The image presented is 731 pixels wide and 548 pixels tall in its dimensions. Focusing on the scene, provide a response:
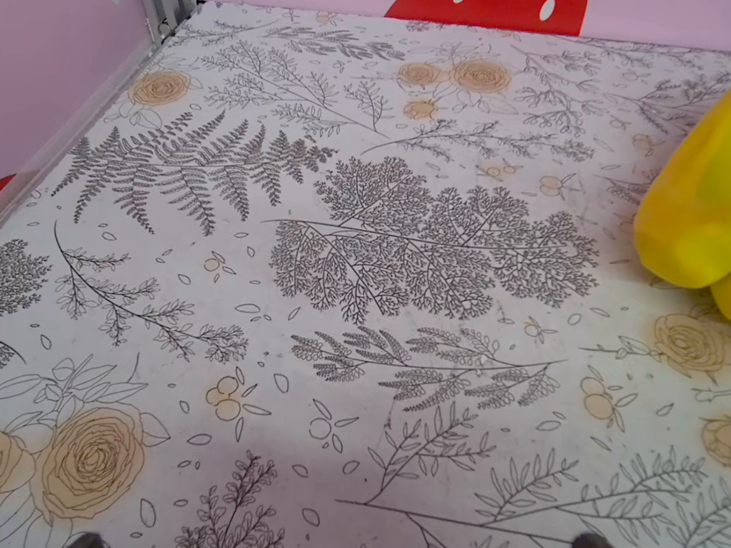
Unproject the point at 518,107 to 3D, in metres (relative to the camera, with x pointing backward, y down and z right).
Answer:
(-0.291, -0.094, 0.092)

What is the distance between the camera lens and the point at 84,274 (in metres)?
0.221

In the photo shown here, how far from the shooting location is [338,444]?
17.0cm

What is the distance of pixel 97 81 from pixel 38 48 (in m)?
0.049

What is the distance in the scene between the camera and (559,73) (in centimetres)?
31.4

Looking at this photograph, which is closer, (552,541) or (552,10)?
(552,541)

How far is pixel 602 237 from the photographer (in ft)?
0.743

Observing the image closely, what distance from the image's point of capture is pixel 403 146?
0.270 meters

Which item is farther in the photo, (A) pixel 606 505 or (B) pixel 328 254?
(B) pixel 328 254

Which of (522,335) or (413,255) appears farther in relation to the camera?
(413,255)

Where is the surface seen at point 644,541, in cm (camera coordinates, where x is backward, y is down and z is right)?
(-15.1, 7.9, 8.7)

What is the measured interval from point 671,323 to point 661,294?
1.4 cm

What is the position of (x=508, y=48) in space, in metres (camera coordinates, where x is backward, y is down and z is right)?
(-0.336, -0.147, 0.099)

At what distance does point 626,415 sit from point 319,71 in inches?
10.42

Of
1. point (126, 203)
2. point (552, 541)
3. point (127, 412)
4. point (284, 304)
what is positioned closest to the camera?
point (552, 541)

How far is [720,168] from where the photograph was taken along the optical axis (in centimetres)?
18.6

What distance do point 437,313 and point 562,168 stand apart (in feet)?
0.371

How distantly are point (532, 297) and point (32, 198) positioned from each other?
0.877 ft

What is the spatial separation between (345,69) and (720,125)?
21.7 cm

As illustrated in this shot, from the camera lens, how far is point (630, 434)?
6.73 inches

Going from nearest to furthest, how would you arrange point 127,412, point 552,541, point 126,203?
point 552,541
point 127,412
point 126,203

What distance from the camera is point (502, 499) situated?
0.158 meters

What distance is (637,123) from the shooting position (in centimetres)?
27.8
